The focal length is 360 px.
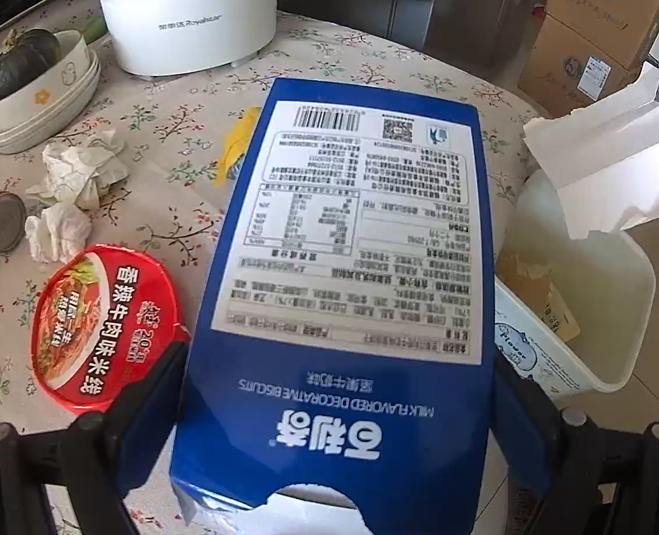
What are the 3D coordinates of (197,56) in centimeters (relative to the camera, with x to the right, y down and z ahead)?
(-14.2, -22.5, 31.7)

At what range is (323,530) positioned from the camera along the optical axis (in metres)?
0.084

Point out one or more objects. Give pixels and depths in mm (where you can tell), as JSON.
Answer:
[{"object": "squash", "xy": [21, 65]}, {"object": "blue biscuit box", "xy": [345, 289], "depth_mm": 103}, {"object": "cardboard", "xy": [631, 172], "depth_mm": 157}, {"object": "red noodle cup lid", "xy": [106, 323], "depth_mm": 192}]

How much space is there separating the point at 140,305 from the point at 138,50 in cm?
29.1

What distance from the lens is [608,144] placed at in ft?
0.570

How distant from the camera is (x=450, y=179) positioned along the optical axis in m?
0.118

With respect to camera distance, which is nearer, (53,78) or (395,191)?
(395,191)

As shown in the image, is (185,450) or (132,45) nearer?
(185,450)

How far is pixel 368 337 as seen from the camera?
9.8 centimetres

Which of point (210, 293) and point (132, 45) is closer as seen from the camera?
point (210, 293)

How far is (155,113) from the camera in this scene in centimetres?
31.0

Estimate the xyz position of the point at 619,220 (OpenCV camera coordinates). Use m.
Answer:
(0.183, -0.026, 0.169)

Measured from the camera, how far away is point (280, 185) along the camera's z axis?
116 millimetres

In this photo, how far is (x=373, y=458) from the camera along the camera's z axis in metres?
0.085

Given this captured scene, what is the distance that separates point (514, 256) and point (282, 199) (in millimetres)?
487

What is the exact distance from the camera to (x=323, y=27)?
434 millimetres

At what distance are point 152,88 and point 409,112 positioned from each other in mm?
327

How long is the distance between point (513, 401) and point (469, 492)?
0.029 meters
